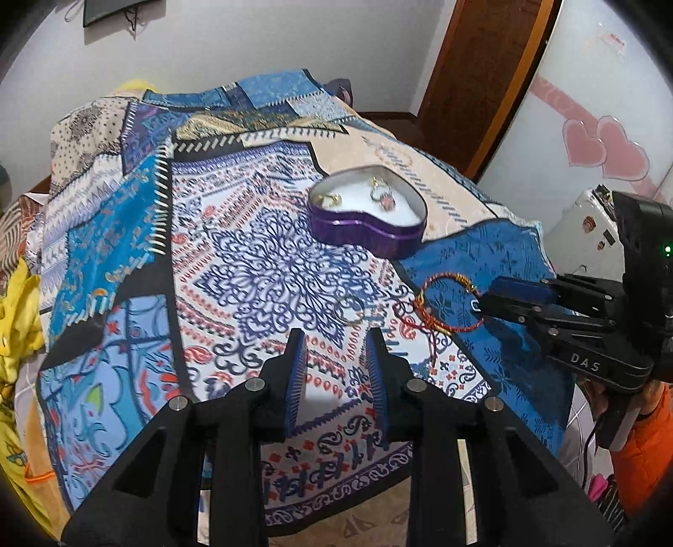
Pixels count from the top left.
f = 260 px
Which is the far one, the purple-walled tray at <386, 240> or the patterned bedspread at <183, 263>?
the purple-walled tray
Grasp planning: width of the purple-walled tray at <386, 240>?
9.9 centimeters
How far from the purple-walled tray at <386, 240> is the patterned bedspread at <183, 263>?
15.1 centimeters
